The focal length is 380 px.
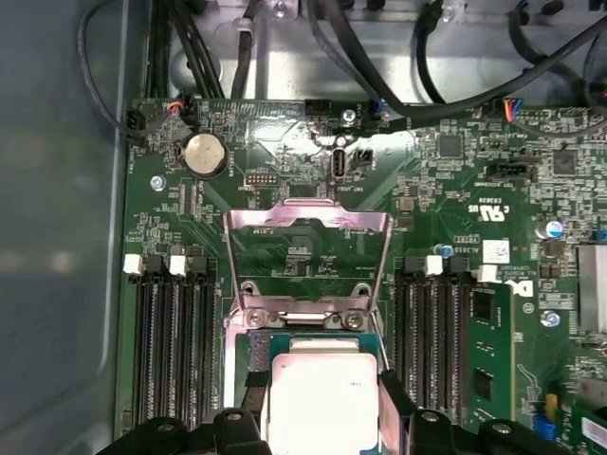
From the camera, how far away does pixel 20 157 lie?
120mm

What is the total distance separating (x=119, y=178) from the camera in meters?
0.184

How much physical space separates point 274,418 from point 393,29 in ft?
0.669

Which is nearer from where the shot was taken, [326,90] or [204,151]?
[204,151]

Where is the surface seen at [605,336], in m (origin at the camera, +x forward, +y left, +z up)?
(0.182, -0.149, -0.051)

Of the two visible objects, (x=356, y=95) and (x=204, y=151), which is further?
(x=356, y=95)

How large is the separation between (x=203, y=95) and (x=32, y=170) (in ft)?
0.326

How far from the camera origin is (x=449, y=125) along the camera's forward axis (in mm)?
190

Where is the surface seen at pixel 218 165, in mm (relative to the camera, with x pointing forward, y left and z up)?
(182, 40, 32)

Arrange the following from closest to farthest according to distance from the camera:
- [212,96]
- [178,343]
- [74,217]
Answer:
1. [74,217]
2. [178,343]
3. [212,96]

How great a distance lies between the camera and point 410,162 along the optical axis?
189 millimetres

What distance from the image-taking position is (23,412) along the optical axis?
0.406 ft

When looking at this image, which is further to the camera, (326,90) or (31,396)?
(326,90)

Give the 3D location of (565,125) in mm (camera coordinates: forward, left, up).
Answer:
(191, -135, 54)

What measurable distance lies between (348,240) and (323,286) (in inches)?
1.01

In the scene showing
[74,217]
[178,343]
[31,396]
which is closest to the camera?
[31,396]

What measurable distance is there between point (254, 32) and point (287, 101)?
5.2 cm

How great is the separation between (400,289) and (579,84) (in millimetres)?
140

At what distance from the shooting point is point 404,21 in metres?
0.207

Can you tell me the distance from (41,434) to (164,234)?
92 mm

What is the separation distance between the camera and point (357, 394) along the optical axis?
0.146 m

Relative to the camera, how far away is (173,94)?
0.209m

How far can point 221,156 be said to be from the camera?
0.599 ft
